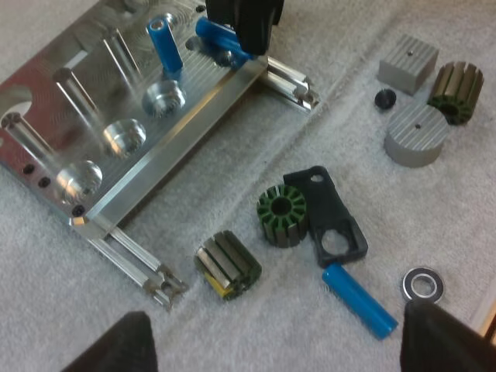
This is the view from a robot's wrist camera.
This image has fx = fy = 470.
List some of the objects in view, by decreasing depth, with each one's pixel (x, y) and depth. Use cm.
small black cap: [385, 99]; 44.4 cm
gray square block: [406, 67]; 43.9 cm
blue cylinder: [224, 37]; 43.1 cm
metal plate with holes: [93, 122]; 42.2 cm
gray round block: [415, 136]; 40.4 cm
black plastic bracket: [326, 211]; 39.8 cm
blue cylinder: [159, 30]; 39.8 cm
blue cylinder: [376, 318]; 35.2 cm

